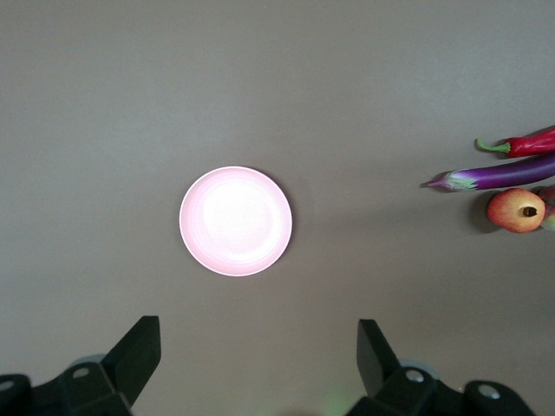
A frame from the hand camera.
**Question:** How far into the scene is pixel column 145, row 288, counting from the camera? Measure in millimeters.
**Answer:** 641 mm, roughly.

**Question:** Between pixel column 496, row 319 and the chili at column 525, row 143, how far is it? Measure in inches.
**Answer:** ~13.1 in

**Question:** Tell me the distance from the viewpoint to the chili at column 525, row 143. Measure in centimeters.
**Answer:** 54.6 cm or so.

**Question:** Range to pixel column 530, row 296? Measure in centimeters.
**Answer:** Estimated at 63.0 cm.

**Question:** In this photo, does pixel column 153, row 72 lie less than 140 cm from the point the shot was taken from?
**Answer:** Yep

